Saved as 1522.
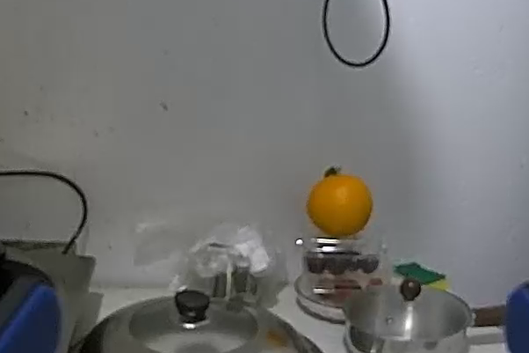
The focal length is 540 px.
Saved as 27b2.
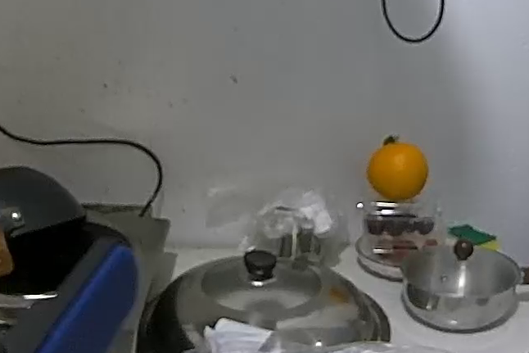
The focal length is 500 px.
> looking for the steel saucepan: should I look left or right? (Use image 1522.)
right
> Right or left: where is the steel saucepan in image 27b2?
right
